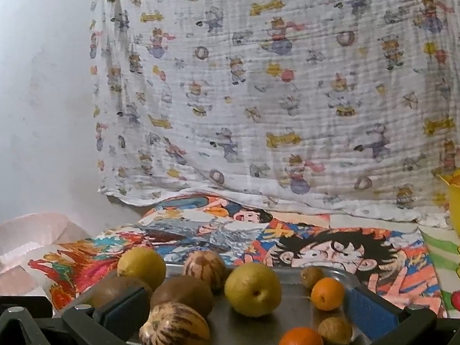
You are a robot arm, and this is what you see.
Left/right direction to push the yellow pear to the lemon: left.
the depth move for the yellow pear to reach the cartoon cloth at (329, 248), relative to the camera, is farther
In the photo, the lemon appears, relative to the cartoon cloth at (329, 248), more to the left.
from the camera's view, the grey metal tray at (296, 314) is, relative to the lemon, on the right.
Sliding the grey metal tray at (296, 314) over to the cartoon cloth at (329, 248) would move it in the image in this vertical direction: up.
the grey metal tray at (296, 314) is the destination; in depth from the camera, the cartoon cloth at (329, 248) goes closer
